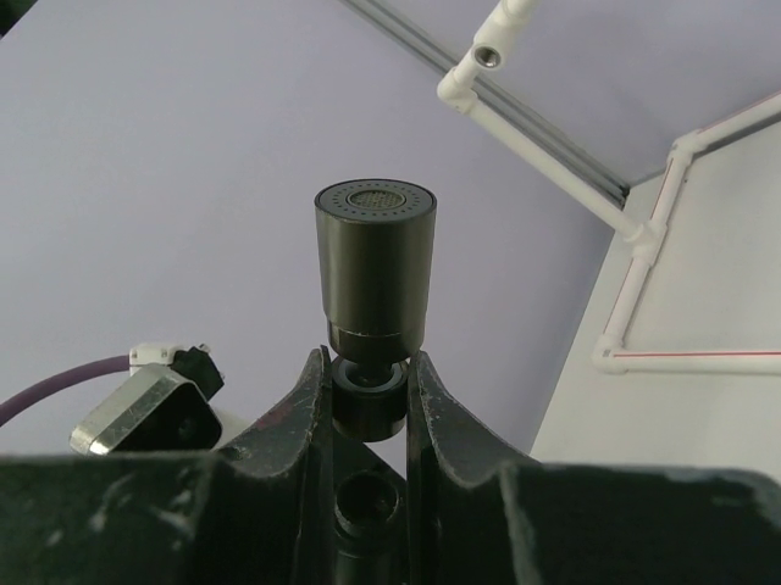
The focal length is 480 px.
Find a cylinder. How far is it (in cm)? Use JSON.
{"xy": [375, 222], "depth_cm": 10.0}
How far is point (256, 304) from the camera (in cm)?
68.9
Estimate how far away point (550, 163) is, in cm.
64.8
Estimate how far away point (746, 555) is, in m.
0.031
